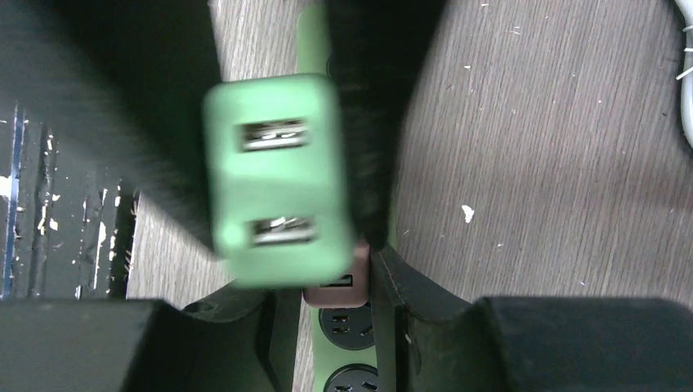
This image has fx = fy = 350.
So is the spot at (517, 363) further from the camera than 1 centimeter, would you say? Answer: Yes
So is the spot at (619, 305) further from the camera than 6 centimeters, would you say? Answer: No
So is the spot at (481, 181) further from the camera than 33 centimeters, would you say? Answer: No
So is the spot at (266, 138) further from the camera than 10 centimeters, would you say? Answer: No
So is the spot at (653, 115) further from the camera than 11 centimeters, would you say? Answer: Yes
So is the spot at (619, 222) further from the camera than 31 centimeters, would you say? Answer: No
How far is the spot at (480, 223) from me, looking through this camera in cm? Answer: 20.5 centimeters
Estimate the true distance between the spot at (266, 138) and the spot at (653, 115). (Unit: cm) Answer: 23.5 centimeters
